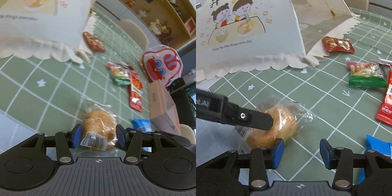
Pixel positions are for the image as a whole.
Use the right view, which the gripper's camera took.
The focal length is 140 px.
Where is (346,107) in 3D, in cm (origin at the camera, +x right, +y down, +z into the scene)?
(8.2, 1.4, 21.2)

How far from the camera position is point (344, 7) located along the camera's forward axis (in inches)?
18.82

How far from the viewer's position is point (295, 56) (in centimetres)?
30.9

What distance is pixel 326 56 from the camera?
0.312m

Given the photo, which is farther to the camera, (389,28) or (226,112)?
(389,28)

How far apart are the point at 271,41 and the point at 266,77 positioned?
8.8cm

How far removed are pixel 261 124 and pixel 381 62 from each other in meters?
0.269

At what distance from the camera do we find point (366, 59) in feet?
0.962

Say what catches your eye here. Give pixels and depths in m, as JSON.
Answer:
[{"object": "bun", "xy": [278, 126], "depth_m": 0.163}]

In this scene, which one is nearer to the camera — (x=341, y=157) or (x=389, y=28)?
(x=341, y=157)

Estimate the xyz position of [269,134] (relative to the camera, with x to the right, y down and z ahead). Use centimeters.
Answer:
(-2.8, 4.1, 15.8)

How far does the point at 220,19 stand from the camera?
293mm

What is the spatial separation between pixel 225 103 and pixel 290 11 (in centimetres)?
27.0

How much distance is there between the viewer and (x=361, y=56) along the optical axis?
30.3cm

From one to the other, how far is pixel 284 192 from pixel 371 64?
0.272 meters

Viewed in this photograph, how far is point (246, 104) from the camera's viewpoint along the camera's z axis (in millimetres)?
243

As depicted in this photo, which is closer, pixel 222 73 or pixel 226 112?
pixel 226 112

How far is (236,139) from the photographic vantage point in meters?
0.200
